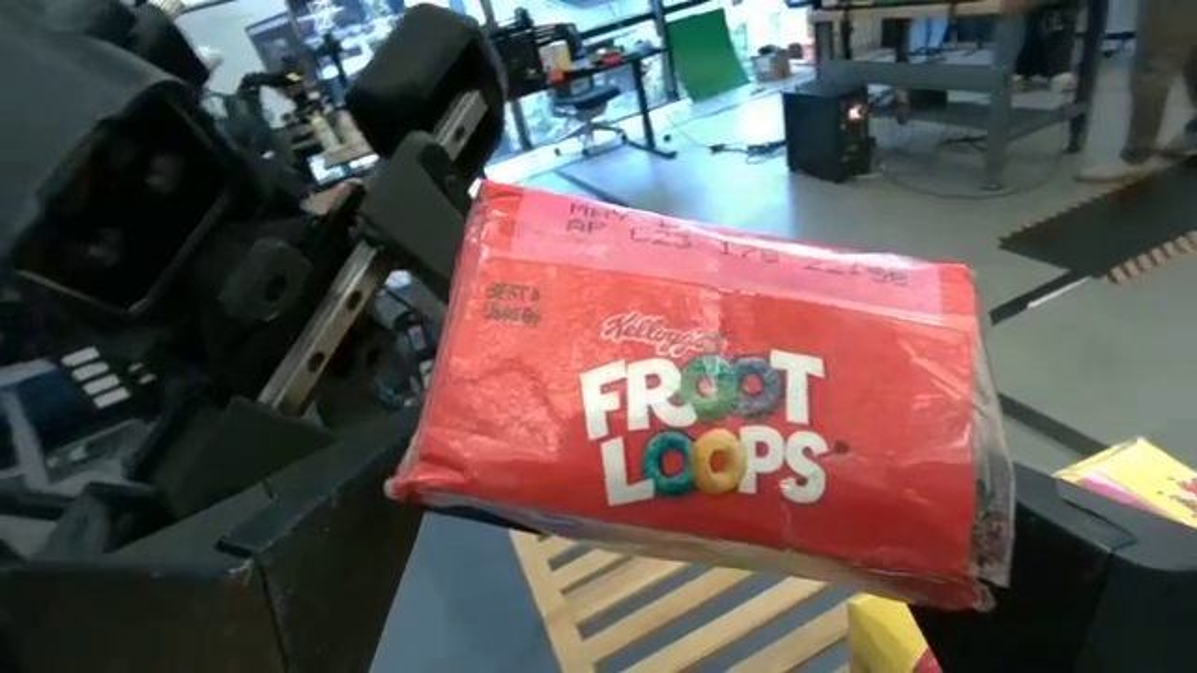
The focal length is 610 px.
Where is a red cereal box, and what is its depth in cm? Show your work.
Pixel: (713, 395)
Edge pixels: (443, 346), (1002, 445)
Span in pixels = √((1002 - 443)² + (445 - 346)²) = 568 px
Physical span ≈ 6.2 cm
Distance = focal length × physical span / span in pixels = 610 × 6.2 / 568 = 6.7 cm
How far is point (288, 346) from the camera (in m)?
0.155
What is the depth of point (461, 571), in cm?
63.1
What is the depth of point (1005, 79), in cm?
281.3
